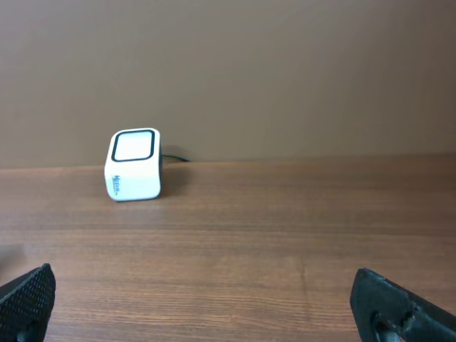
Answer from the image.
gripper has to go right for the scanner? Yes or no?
No

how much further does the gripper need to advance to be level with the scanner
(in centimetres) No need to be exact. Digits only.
39

